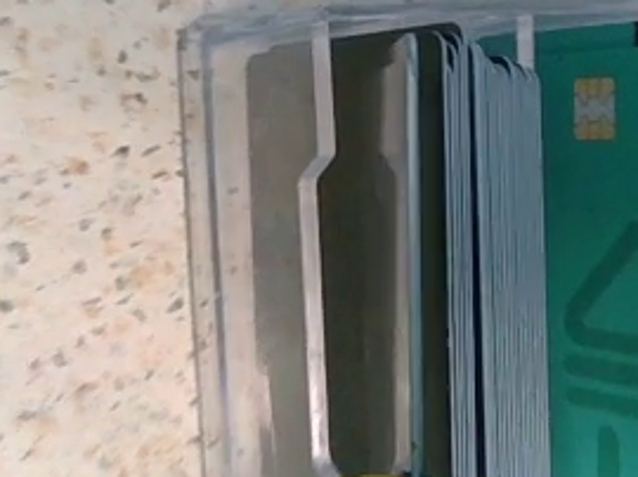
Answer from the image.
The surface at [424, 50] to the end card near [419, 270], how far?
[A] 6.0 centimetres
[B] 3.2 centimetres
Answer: B
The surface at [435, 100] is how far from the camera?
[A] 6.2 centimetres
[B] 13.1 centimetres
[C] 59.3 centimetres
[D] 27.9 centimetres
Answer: B
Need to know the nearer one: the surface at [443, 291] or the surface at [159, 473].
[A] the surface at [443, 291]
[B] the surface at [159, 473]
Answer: A
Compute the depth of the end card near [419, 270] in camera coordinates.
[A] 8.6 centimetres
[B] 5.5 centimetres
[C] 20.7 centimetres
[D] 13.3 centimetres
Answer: D
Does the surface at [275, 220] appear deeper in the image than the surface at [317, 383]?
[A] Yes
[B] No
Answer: A
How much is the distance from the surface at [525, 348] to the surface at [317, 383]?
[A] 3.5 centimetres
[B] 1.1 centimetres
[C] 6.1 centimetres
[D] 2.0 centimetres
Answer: A
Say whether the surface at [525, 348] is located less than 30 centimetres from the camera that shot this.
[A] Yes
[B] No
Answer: A
